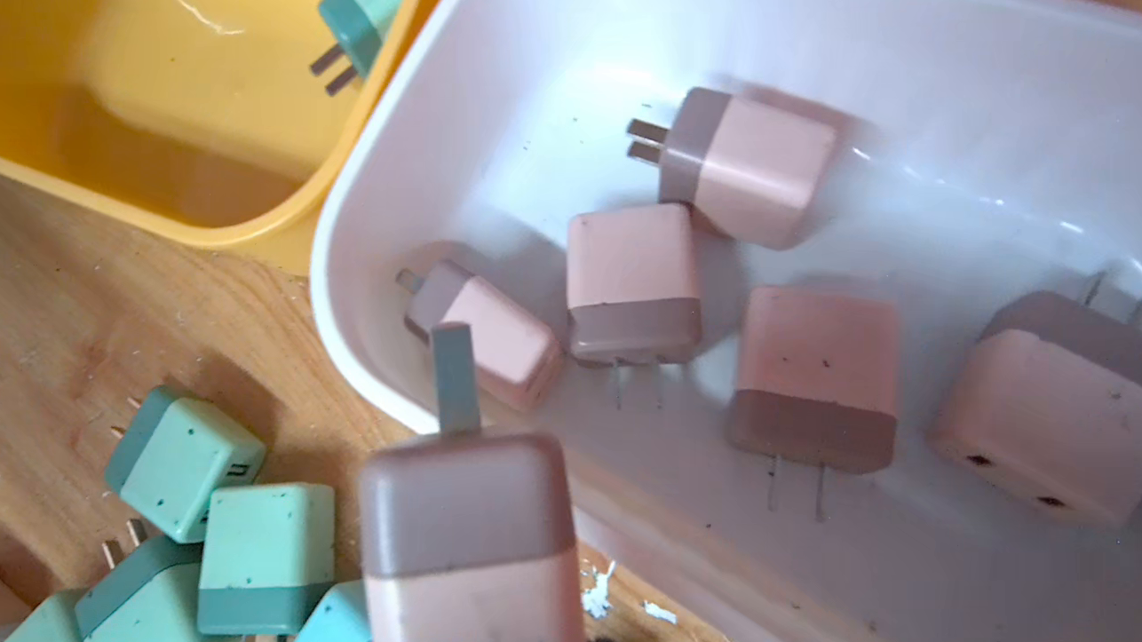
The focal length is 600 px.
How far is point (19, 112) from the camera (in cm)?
30.6
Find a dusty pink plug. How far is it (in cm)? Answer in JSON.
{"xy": [466, 552], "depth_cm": 7.2}
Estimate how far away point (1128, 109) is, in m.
0.149
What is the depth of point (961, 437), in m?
0.161
